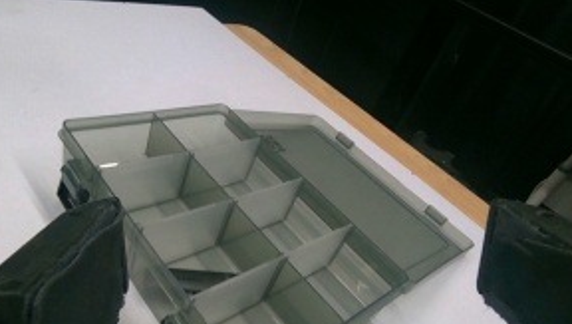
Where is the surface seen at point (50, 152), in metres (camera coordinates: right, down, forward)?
(-0.166, -0.007, 0.297)

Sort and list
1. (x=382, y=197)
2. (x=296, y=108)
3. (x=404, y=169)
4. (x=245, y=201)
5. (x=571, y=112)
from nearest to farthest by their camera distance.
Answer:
(x=245, y=201) → (x=382, y=197) → (x=404, y=169) → (x=296, y=108) → (x=571, y=112)

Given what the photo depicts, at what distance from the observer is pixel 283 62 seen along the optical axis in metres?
0.65

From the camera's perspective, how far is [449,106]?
1867 mm

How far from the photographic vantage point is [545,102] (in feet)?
5.34

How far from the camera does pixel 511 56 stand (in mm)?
1678

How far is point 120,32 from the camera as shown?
0.49m

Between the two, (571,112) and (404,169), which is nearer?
(404,169)

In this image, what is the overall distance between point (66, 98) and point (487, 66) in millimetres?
1716

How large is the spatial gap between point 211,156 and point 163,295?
117mm

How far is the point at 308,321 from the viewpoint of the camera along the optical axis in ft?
0.76

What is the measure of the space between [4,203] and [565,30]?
180.3 centimetres

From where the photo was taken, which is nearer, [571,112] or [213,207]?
[213,207]

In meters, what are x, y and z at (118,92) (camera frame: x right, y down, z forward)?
(-0.153, -0.063, 0.390)

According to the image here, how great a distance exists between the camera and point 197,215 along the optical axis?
243 millimetres

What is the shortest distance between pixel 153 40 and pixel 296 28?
4.305 feet

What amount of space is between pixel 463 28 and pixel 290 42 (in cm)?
62.3

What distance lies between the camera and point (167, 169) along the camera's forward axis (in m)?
0.28

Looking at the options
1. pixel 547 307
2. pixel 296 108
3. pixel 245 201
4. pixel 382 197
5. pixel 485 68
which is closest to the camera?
pixel 547 307

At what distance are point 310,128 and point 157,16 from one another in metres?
0.28

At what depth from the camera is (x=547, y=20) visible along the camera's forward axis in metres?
1.59

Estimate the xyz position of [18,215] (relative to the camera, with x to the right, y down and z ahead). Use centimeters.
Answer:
(-15.8, 3.2, 24.5)

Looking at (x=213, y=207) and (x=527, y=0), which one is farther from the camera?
(x=527, y=0)
